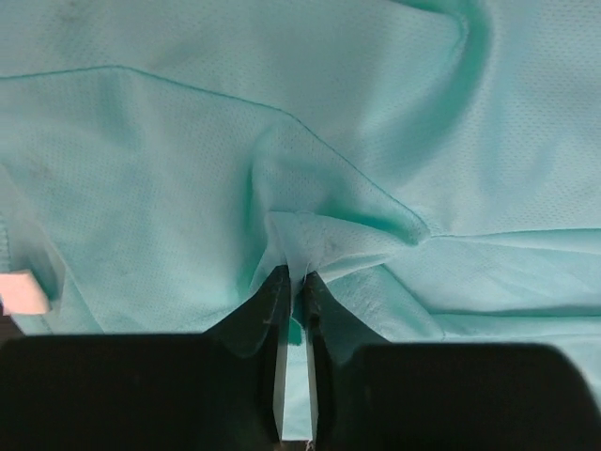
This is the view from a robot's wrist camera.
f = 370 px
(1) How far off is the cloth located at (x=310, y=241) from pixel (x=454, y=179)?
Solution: Approximately 6.0 cm.
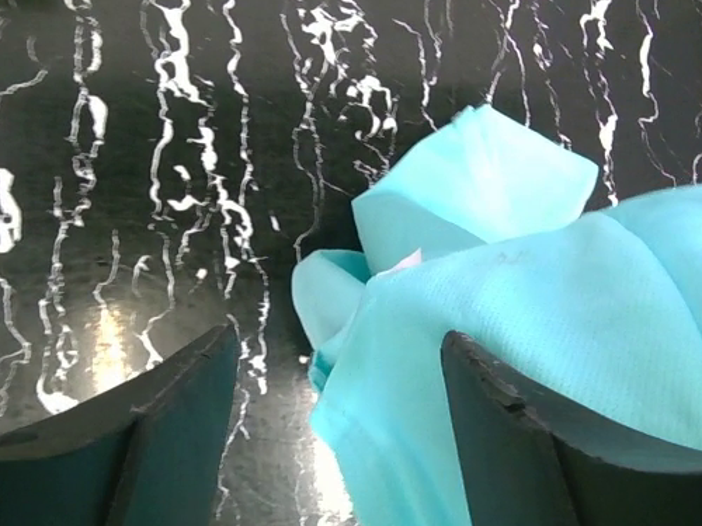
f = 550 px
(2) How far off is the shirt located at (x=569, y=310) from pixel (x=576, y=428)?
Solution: Approximately 8.5 cm.
